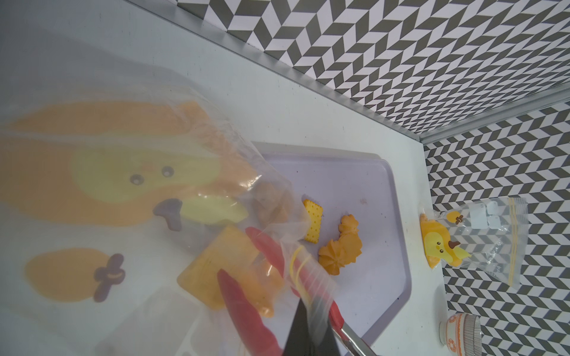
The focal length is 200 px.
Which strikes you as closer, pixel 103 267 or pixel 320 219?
pixel 103 267

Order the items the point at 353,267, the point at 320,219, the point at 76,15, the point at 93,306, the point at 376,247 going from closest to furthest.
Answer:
the point at 93,306 < the point at 76,15 < the point at 320,219 < the point at 353,267 < the point at 376,247

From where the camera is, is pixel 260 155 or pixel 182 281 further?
pixel 260 155

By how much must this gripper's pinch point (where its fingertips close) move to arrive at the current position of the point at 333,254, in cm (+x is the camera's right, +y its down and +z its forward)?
(5.0, 3.7, 17.8)

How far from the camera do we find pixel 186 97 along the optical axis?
0.637 feet

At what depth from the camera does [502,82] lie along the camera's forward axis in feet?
1.430

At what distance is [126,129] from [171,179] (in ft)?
0.155

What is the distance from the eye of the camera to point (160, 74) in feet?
0.613

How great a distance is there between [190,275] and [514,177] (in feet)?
2.607

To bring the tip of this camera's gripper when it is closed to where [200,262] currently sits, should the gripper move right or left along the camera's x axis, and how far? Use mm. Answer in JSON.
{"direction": "left", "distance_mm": 81}

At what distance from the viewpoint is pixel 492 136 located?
0.576 metres

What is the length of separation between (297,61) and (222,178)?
220 millimetres

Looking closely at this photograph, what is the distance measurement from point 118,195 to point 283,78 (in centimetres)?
24.5

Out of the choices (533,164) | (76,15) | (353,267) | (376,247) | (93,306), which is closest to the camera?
(93,306)

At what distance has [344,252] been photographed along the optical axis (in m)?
0.285

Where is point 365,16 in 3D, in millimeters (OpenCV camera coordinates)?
(86, -201, 252)

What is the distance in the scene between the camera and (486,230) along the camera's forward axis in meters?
0.449

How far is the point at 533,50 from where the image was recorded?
1.142ft

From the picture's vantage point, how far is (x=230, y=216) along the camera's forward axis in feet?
0.622

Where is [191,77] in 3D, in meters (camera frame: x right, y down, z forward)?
(-0.109, -0.106, 0.206)

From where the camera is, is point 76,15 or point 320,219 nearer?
point 76,15

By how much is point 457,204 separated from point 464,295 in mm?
273

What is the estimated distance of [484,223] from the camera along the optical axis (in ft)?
1.476

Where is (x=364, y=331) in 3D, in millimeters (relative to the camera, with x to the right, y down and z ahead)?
(109, 218, 322)

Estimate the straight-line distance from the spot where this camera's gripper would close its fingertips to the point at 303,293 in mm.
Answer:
10

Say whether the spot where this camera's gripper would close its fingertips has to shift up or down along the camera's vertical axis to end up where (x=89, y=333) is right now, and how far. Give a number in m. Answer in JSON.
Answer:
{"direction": "down", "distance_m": 0.035}

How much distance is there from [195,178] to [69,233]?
8.0 cm
